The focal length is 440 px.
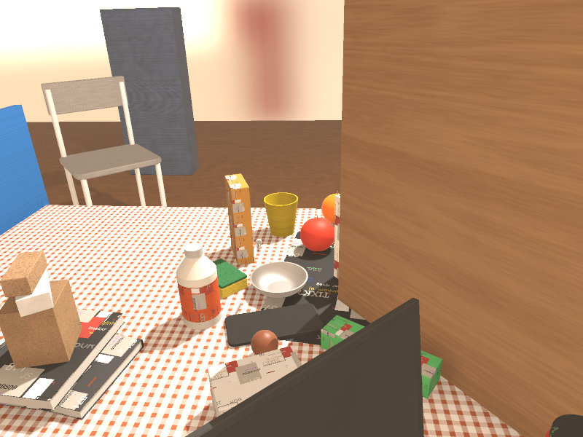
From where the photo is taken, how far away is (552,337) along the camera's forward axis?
483mm

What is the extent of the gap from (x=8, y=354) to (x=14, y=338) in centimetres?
7.3

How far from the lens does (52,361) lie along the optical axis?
636mm

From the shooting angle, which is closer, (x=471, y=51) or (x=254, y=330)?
(x=471, y=51)

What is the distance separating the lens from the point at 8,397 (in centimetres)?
59.1

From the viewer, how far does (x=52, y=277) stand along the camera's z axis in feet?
3.029

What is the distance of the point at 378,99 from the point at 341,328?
347 millimetres

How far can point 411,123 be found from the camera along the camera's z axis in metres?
0.571

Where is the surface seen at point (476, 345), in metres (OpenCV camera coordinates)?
(0.241, 0.166, 0.575)

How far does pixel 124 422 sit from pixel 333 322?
0.328m

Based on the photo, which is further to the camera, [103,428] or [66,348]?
[66,348]

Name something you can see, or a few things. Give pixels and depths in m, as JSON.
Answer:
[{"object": "box", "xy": [24, 274], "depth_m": 0.583}, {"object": "bottle", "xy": [198, 288], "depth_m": 0.721}]

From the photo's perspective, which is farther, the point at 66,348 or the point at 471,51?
the point at 66,348

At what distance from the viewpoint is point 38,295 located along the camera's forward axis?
1.927 ft

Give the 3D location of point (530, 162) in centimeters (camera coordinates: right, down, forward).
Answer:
(24.5, -5.8, 45.4)

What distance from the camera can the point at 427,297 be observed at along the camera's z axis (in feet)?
2.058

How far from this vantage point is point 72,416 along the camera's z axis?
0.595 meters

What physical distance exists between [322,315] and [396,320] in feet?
1.132
